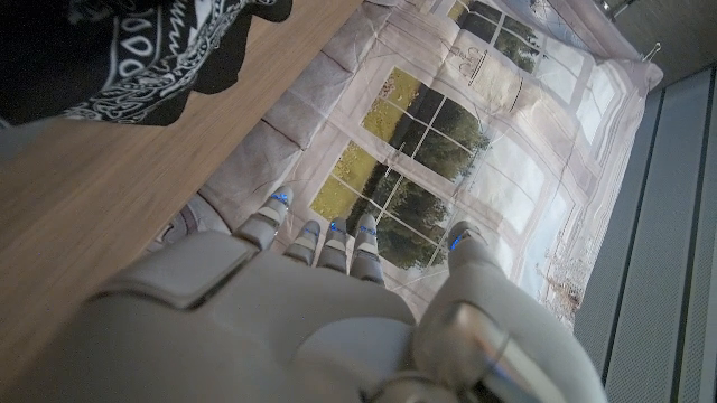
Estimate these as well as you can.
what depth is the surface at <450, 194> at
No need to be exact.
503 millimetres.
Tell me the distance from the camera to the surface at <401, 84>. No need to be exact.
532 millimetres.
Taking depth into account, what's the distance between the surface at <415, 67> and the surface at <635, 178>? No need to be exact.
1647 millimetres.
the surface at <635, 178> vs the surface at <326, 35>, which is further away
The surface at <635, 178>.
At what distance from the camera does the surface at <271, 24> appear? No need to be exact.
304 millimetres.
